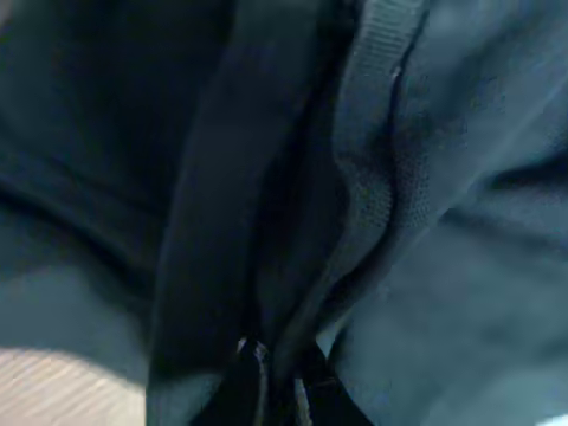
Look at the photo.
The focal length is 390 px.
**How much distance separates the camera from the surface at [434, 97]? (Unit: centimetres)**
12.3 centimetres

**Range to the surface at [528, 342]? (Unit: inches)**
5.9 inches

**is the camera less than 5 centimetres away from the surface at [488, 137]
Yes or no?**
no

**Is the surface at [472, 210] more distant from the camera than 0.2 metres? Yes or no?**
no

